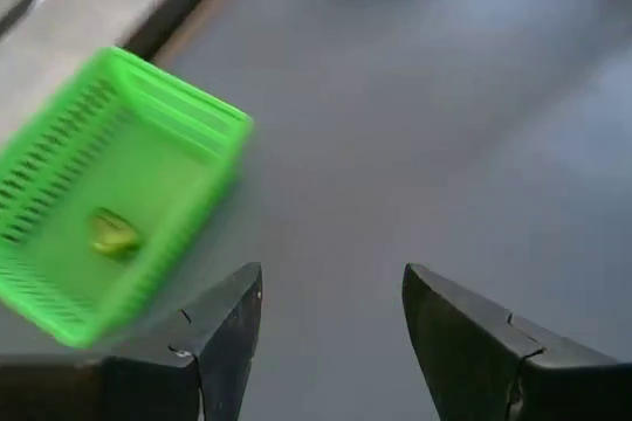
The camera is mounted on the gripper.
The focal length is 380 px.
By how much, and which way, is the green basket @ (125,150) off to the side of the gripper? Left: 13.7 centimetres
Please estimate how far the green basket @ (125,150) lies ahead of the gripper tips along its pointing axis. 17.4 centimetres
